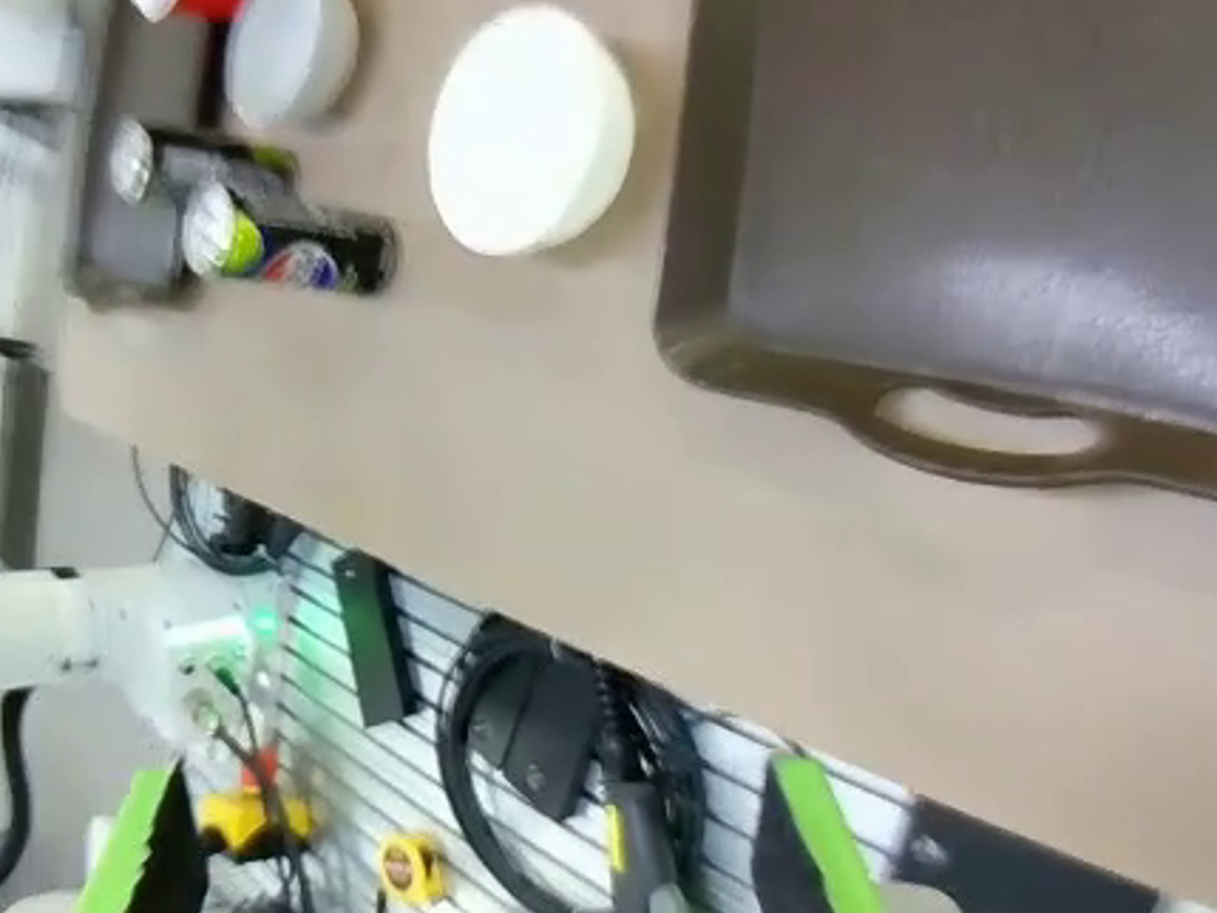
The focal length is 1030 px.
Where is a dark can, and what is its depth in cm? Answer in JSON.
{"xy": [268, 236], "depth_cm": 53.4}
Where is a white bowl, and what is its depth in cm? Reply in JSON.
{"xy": [293, 43], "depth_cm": 59.6}
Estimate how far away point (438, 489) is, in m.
0.566
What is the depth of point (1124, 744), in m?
0.289
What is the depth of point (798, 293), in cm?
38.8
